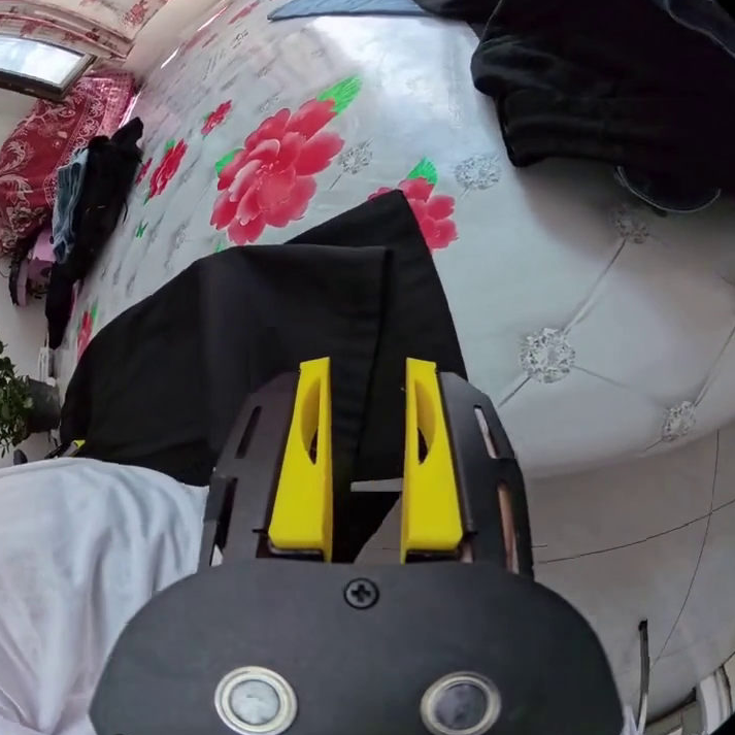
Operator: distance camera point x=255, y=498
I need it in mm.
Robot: 66
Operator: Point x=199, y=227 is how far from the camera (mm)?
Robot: 353
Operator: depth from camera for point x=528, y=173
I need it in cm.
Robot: 18
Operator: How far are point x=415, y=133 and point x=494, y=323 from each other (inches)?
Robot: 8
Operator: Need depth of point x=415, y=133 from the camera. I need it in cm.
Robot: 22
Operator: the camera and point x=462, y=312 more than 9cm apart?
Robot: yes
